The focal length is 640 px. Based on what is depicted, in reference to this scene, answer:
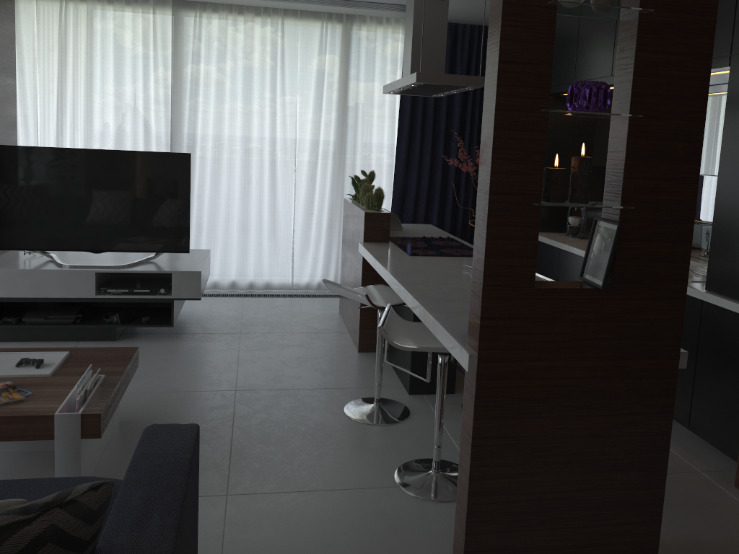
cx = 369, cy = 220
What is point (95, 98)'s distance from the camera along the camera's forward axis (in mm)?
5525

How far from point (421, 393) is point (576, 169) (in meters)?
2.01

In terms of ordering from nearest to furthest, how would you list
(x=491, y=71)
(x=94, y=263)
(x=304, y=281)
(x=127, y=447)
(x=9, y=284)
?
1. (x=491, y=71)
2. (x=127, y=447)
3. (x=9, y=284)
4. (x=94, y=263)
5. (x=304, y=281)

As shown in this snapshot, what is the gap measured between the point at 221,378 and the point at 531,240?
93.7 inches

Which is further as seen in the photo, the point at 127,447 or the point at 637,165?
the point at 127,447

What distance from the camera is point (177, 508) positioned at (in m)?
1.57

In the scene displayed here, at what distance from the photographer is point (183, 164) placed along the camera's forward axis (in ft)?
14.4

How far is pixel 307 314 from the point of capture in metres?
5.22

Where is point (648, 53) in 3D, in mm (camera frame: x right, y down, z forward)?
(884, -528, 2021)

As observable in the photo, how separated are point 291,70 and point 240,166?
38.9 inches

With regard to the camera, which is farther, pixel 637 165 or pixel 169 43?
pixel 169 43

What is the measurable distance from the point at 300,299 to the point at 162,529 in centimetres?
426

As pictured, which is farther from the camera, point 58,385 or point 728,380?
point 728,380

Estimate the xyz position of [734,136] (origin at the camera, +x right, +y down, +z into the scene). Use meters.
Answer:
(1.74, -0.40, 3.04)

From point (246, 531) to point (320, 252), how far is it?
380cm

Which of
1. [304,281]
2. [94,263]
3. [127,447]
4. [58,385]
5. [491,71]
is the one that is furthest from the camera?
[304,281]

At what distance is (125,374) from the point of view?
9.53ft

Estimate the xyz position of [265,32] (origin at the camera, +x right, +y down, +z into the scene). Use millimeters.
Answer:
(-919, -1669, 5657)

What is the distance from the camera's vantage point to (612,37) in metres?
4.11

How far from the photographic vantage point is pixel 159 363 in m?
3.96

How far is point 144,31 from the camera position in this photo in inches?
215

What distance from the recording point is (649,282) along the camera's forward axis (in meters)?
2.12

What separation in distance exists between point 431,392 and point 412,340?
1.21m
